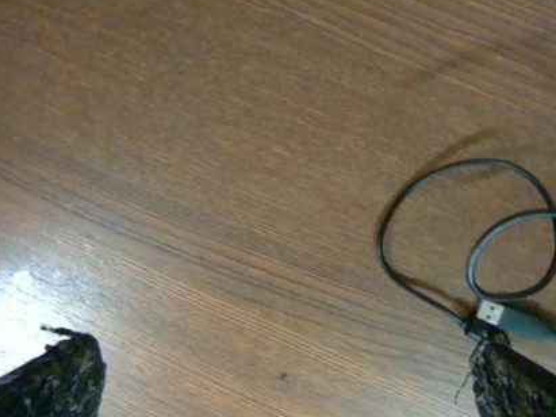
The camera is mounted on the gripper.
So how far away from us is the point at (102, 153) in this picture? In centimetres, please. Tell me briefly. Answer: Roughly 28.9 cm.
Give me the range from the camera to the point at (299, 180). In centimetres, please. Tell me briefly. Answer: Roughly 26.8 cm from the viewpoint.
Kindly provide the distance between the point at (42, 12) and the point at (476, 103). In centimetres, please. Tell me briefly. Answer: About 27.6 cm apart.
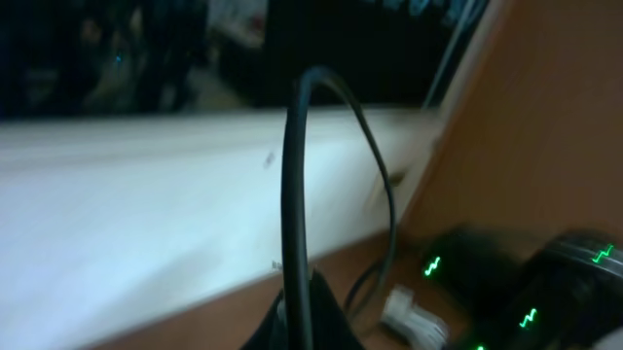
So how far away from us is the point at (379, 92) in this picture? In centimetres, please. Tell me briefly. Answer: Roughly 71.9 cm.
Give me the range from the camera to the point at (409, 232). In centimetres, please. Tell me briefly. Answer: Roughly 103.4 cm from the viewpoint.
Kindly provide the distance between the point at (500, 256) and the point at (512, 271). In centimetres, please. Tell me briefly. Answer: About 2.3 cm apart.
